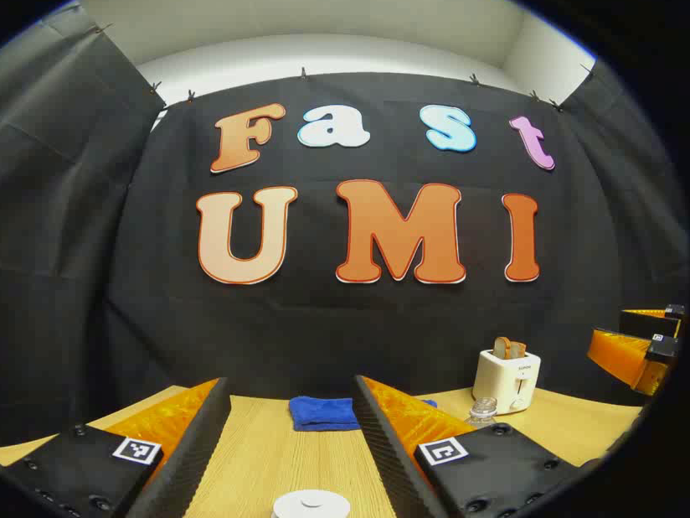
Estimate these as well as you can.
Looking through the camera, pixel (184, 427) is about 7.7 cm away.
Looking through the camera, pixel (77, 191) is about 45.6 cm away.
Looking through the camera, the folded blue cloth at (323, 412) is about 54.3 cm away.
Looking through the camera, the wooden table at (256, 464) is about 32.5 cm away.
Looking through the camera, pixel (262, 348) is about 69.4 cm away.
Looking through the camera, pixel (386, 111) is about 82.0 cm away.
